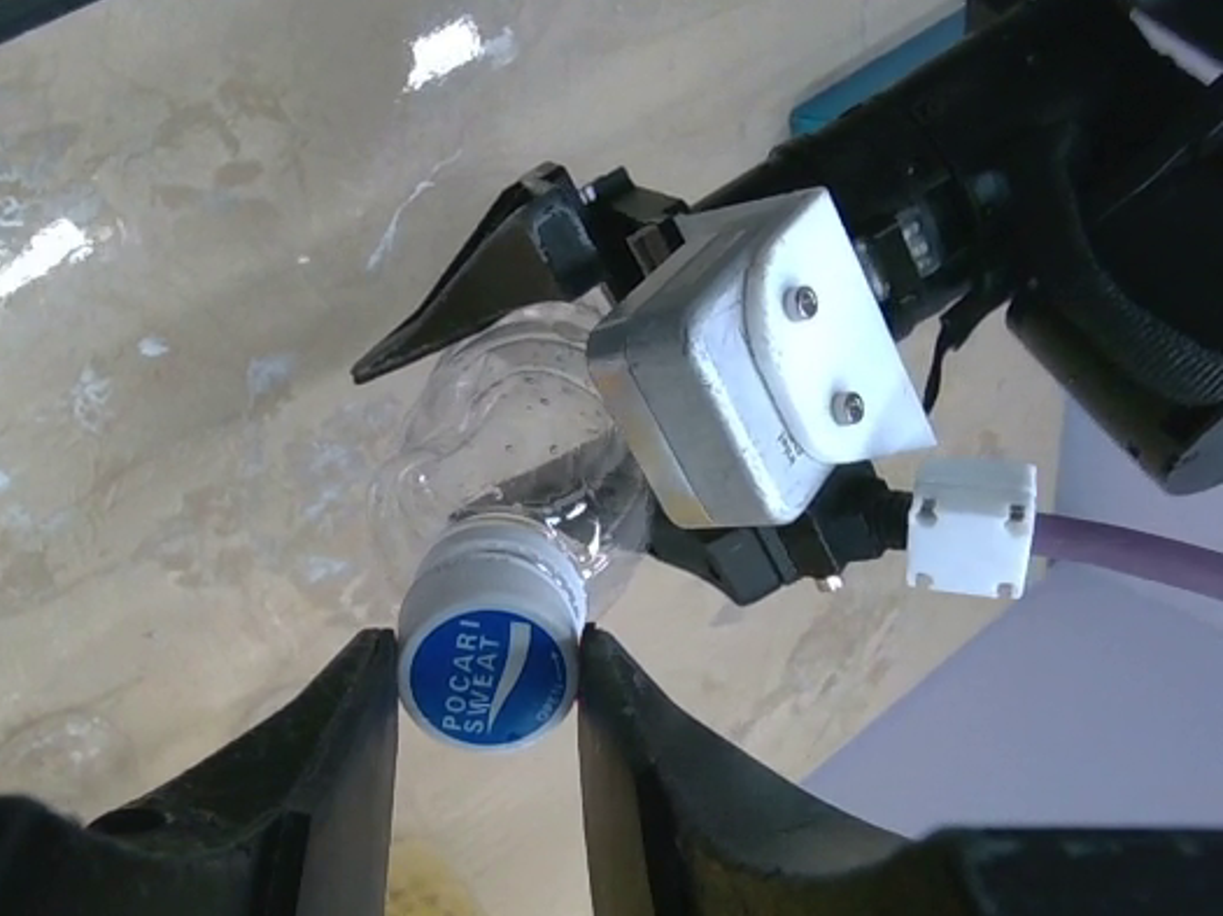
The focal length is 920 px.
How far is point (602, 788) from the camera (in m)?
0.085
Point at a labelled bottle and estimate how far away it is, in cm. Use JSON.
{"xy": [502, 534], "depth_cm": 15.5}
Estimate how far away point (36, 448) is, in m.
0.348
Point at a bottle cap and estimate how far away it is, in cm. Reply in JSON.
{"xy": [495, 600], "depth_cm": 14.2}
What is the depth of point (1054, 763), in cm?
73.7
